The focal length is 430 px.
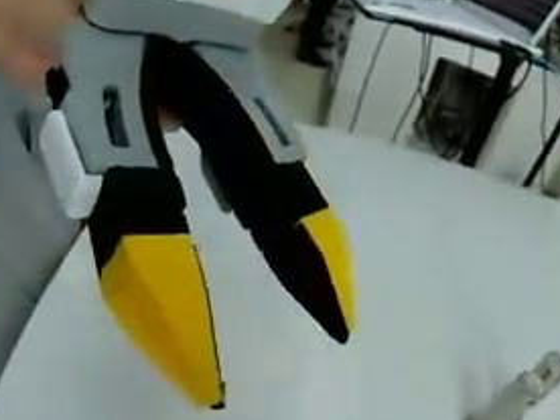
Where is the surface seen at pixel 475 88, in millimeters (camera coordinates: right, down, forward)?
(999, -704, 2077)

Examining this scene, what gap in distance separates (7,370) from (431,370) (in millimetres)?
281

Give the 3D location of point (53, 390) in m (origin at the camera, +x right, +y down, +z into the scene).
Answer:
(-0.136, 0.096, 0.212)

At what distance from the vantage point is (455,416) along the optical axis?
0.766 feet

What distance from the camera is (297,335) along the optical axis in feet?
0.888

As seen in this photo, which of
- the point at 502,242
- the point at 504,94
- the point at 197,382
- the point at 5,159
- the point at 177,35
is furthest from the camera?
the point at 504,94

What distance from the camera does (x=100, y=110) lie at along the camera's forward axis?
0.387ft

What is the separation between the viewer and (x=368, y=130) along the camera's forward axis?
200.6cm

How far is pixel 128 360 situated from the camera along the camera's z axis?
0.237m

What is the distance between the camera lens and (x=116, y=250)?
10.5 centimetres

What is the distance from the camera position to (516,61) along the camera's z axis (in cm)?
68.6

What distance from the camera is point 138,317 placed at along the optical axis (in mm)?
103

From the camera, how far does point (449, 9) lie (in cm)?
66.0

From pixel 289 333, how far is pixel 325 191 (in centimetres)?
17.8

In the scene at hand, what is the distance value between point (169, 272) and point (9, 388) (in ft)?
0.617

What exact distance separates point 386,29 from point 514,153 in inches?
35.21

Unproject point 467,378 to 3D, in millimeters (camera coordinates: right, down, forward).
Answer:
(130, 112, 260)

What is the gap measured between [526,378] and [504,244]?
9.55 inches

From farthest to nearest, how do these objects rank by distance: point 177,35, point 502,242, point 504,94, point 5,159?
point 504,94 → point 502,242 → point 5,159 → point 177,35

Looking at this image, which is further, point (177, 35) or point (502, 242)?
point (502, 242)

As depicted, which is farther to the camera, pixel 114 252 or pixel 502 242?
pixel 502 242

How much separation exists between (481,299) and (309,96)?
2580 mm

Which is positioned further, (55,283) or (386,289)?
(386,289)
